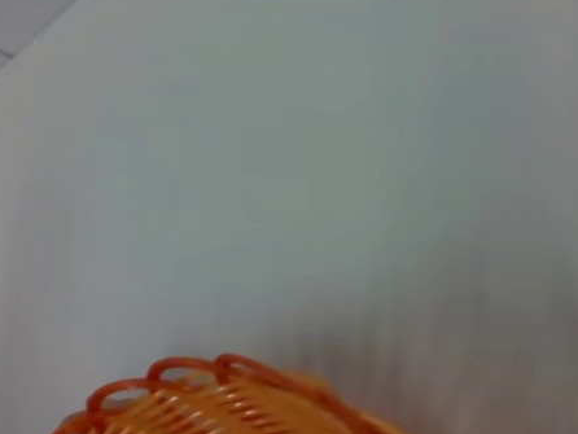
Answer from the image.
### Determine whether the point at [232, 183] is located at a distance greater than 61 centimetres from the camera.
No.

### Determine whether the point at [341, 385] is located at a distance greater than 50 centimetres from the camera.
No.

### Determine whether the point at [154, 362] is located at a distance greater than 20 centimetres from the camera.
Yes.

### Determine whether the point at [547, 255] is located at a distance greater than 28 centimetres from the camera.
No.

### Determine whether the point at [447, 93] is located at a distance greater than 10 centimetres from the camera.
Yes.

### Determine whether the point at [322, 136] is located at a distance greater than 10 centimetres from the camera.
Yes.

